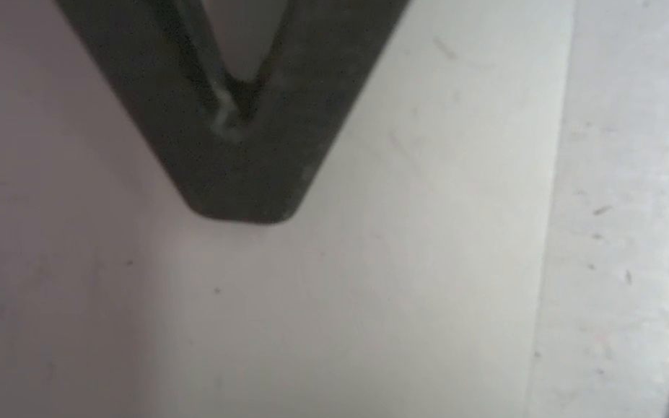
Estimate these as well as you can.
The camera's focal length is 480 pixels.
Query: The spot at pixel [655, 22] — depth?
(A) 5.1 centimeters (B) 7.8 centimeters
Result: B
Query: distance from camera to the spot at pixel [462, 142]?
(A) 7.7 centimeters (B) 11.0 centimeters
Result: A
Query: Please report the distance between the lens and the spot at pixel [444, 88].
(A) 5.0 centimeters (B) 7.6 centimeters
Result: B
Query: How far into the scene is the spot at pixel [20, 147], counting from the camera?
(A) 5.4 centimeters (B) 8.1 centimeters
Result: B
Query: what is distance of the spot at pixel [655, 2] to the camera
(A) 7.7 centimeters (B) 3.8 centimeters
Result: A
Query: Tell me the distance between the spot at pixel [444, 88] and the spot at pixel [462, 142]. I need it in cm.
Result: 0.8 centimeters.
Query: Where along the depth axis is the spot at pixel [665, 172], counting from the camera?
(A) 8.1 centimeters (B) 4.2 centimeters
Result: A
